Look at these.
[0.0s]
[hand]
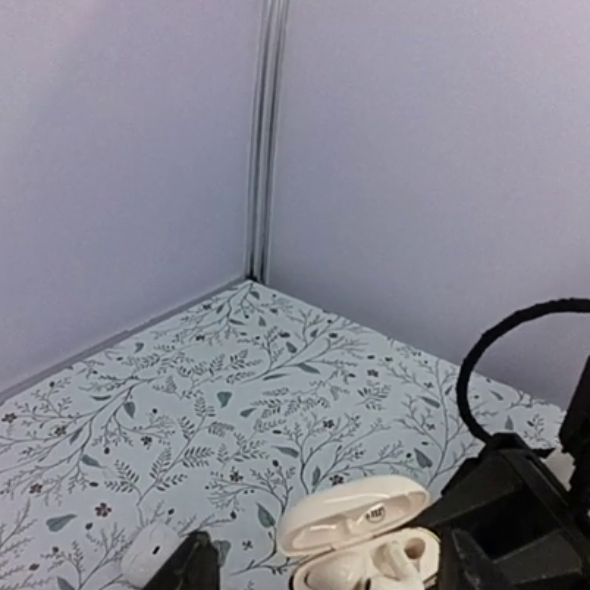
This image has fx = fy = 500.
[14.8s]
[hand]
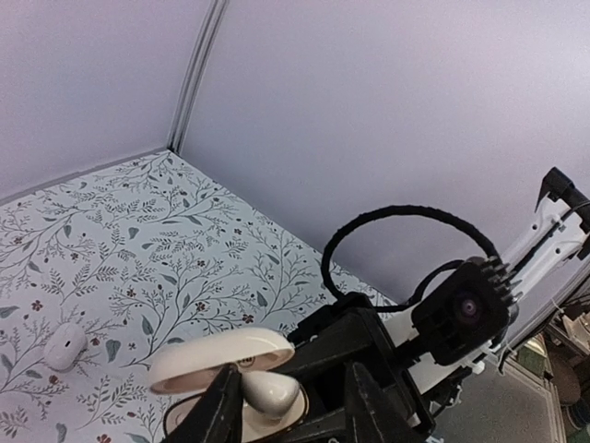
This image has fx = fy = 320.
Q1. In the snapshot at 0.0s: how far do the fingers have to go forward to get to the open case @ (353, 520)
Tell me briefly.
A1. 4.4 cm or so.

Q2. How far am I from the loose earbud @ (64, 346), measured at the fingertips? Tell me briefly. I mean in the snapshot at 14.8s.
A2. 33.8 cm.

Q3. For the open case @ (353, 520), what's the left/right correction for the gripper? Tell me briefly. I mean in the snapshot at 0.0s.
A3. Estimate: 0.8 cm right.

